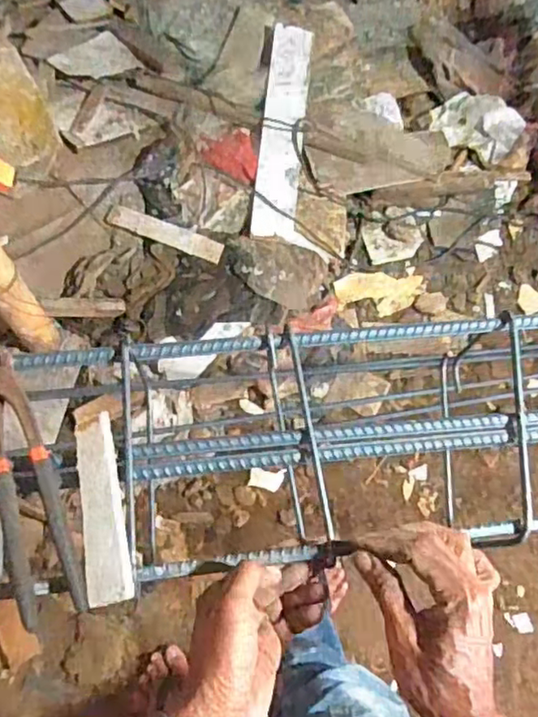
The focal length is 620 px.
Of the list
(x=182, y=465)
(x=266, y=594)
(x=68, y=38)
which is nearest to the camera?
(x=266, y=594)

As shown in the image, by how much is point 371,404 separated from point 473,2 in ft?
4.165

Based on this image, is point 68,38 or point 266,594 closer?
point 266,594

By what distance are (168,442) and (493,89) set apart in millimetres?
1259

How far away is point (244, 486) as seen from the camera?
1.321 meters

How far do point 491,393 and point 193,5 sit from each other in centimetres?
122.6

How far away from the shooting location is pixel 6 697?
3.863 feet

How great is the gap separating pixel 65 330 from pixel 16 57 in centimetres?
60.5

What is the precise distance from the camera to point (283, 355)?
1.347 meters

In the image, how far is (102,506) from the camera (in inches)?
18.79

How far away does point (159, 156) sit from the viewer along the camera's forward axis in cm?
138.9

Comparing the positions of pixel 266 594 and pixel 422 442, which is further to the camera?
pixel 422 442

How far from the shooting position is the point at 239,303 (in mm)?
1353

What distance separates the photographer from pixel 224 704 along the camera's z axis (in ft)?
1.354

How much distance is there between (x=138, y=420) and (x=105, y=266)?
0.343 metres

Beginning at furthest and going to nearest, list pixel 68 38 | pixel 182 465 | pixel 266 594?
pixel 68 38 → pixel 182 465 → pixel 266 594

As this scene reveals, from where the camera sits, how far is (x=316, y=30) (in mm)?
1622

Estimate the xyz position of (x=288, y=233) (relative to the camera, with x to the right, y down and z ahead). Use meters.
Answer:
(0.045, -0.287, 1.418)

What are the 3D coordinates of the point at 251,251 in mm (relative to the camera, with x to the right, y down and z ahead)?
(-40, -240, 1393)

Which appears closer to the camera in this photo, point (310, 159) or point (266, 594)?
point (266, 594)

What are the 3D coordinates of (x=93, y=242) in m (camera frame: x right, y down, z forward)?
(-0.395, -0.262, 1.398)

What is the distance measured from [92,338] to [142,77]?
650 millimetres

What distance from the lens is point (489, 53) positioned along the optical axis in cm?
167.3
